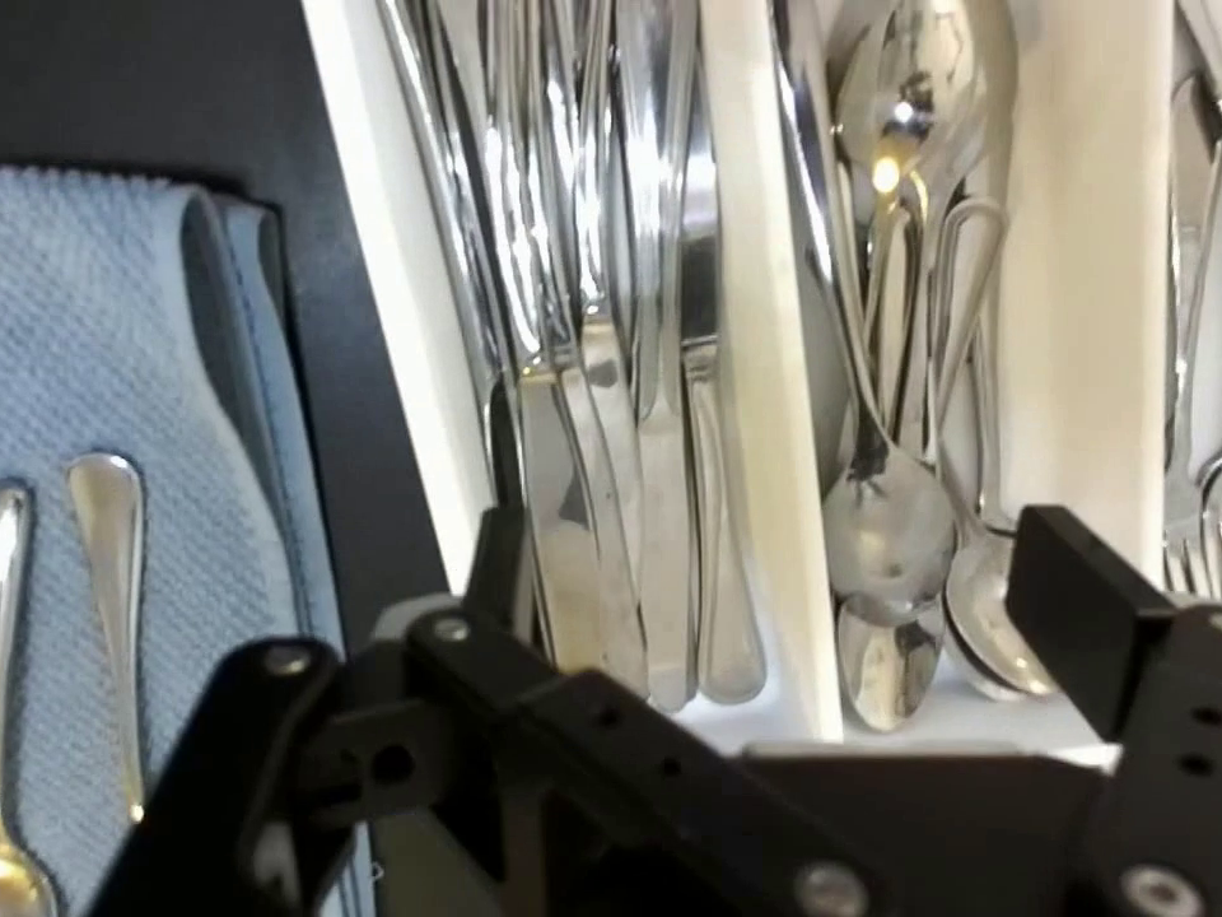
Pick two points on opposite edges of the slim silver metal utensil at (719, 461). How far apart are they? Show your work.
Physical span ≈ 19.3 cm
Edge pixels: (698, 74), (733, 704)
Span in the image = √((733 - 698)² + (704 - 74)²) = 631 px
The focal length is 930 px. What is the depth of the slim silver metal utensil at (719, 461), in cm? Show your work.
Distance = focal length × physical span / span in the image = 930 × 19.3 / 631 = 28.4 cm
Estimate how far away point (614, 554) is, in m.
0.29
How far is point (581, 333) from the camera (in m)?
0.26
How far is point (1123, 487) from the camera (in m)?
0.26
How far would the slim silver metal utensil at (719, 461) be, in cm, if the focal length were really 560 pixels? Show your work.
Distance = focal length × physical span / span in the image = 560 × 19.3 / 631 = 17.1 cm
